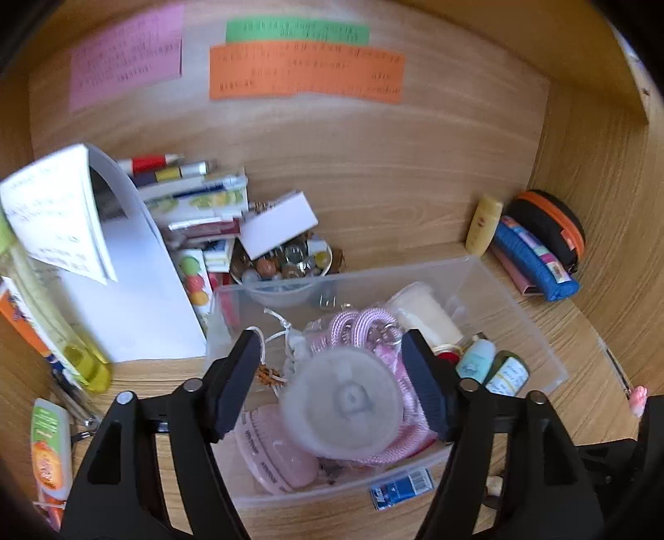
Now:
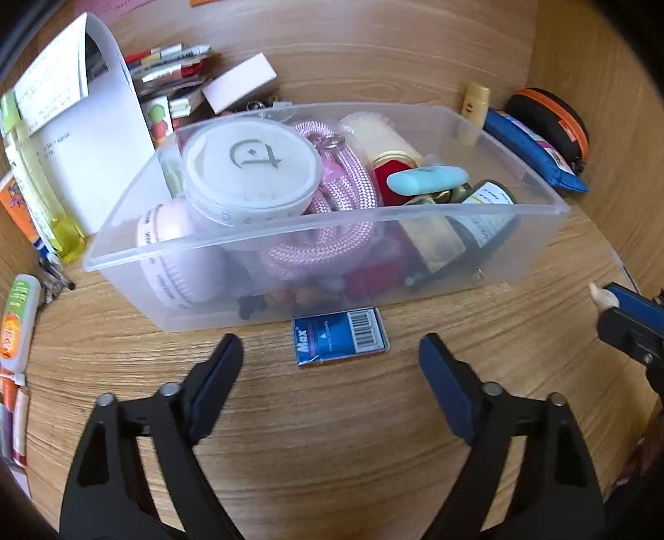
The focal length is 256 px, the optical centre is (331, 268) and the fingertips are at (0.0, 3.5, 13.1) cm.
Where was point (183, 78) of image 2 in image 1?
[220, 231]
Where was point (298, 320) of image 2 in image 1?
[374, 483]
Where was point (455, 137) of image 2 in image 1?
[481, 289]
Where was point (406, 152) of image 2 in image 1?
[453, 338]
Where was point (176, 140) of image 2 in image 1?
[219, 305]
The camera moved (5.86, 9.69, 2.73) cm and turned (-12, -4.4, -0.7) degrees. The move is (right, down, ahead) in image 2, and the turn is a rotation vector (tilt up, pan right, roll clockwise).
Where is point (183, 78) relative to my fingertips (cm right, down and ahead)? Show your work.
Match in image 1: (220, 231)
Lens distortion: too large to triangulate
Estimated depth ≈ 14.5 cm
Right of the camera ≈ -12.7 cm
Down from the camera ≈ -16.3 cm
Offset = (right, down, depth) - fingertips = (-12.7, -16.3, 14.5) - (0.0, 3.5, 13.1) = (-12.7, -19.8, 1.4) cm
Between the fingers? no
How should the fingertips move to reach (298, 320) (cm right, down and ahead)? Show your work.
Match in image 1: (374, 483)
Lens distortion: too large to triangulate
Estimated depth ≈ 13.7 cm
Right of the camera = (x - centre x) * depth / focal length = (298 - 331) * 13.7 / 256 = -1.8 cm
Down from the camera = (y - centre y) * depth / focal length = (320 - 268) * 13.7 / 256 = 2.8 cm
Offset = (right, down, depth) - fingertips = (-1.8, 2.8, 13.7) - (0.0, 3.5, 13.1) = (-1.8, -0.7, 0.6) cm
Between the fingers? maybe
